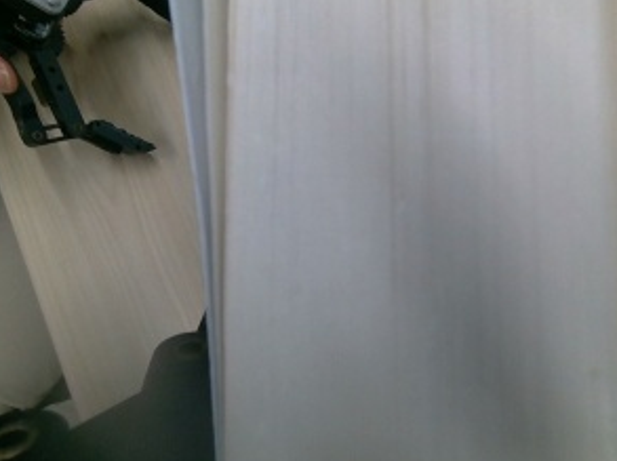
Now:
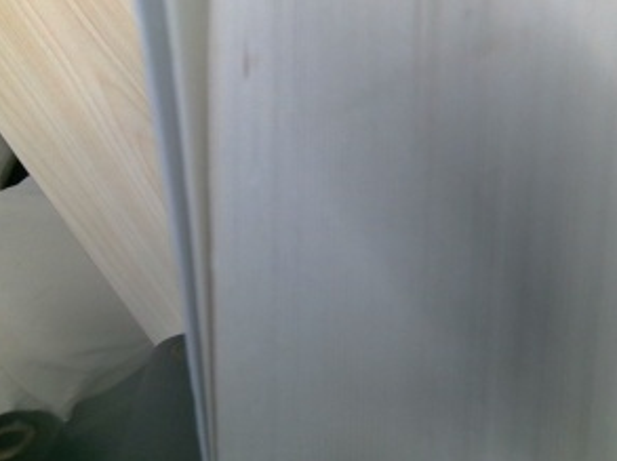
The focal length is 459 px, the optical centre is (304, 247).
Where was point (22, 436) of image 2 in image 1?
on the gripper
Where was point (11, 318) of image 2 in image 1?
out of view
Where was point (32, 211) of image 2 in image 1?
hidden
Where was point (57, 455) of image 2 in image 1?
on the gripper
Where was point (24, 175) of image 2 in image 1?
hidden
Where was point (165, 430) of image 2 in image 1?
on the gripper
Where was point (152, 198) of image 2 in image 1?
out of view
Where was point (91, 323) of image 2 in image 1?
out of view
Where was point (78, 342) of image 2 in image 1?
out of view
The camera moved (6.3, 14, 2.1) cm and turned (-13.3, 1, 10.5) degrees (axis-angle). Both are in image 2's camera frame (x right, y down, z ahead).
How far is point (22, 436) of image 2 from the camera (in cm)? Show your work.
In image 1: it moves with the camera, so can't triangulate
Estimated depth ≈ 5.5 cm
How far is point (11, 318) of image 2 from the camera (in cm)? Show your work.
In image 1: out of view, so can't triangulate
Estimated depth ≈ 35.5 cm
